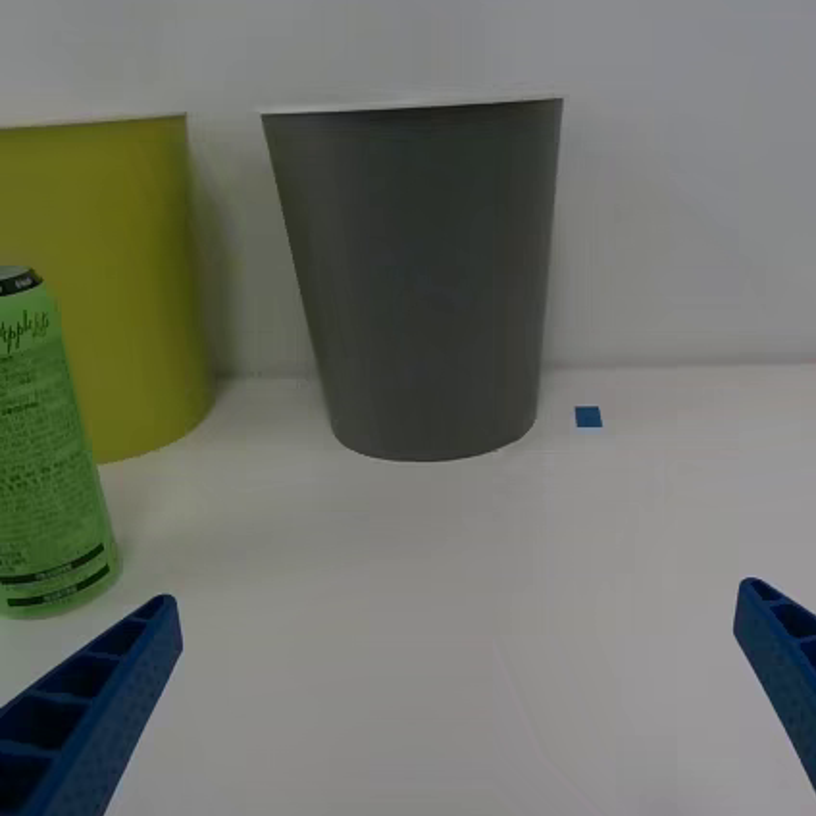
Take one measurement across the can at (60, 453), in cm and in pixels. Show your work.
Actual span ≈ 14.5 cm
Opposite edges: (60, 318), (60, 611)
Span in the image = 611 − 318 = 293 px
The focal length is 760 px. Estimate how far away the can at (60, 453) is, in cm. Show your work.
Distance = focal length × actual span / span in the image = 760 × 14.5 / 293 = 37.6 cm
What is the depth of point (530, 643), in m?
0.345
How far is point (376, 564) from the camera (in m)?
0.407
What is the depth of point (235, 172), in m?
0.622
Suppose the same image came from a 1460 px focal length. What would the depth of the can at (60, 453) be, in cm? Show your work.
Distance = focal length × actual span / span in the image = 1460 × 14.5 / 293 = 72.3 cm
